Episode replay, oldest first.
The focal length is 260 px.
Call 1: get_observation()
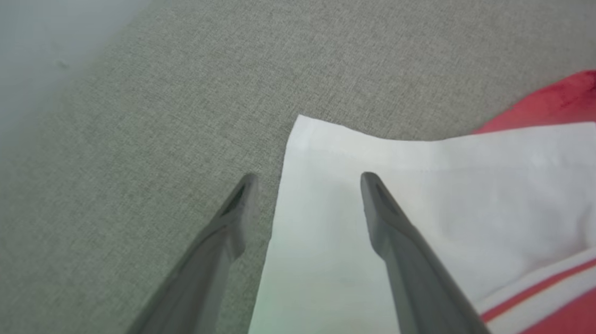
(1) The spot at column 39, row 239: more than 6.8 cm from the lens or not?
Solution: yes
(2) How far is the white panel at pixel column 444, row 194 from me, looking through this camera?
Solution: 15.6 cm
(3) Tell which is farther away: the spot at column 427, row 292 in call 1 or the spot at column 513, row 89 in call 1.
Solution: the spot at column 513, row 89 in call 1
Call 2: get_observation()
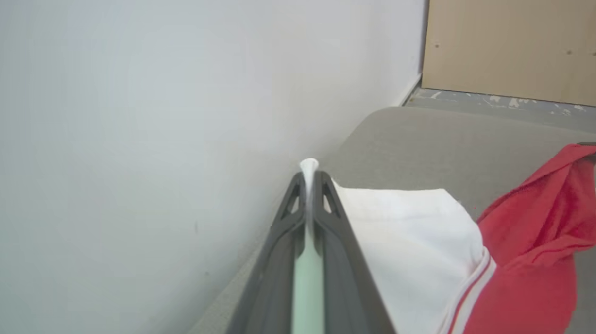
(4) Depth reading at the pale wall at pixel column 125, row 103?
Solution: 30.0 cm
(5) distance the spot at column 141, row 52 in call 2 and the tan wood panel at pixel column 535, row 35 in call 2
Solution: 136.0 cm
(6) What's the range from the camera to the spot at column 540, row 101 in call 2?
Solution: 106.9 cm
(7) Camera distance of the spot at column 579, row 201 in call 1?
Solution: 16.7 cm
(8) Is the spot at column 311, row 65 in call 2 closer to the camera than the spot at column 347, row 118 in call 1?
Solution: no
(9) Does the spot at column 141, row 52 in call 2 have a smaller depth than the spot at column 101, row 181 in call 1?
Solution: no
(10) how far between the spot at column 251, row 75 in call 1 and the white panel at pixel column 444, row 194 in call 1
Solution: 14.5 cm
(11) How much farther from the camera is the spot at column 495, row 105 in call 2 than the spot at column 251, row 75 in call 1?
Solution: 92.7 cm
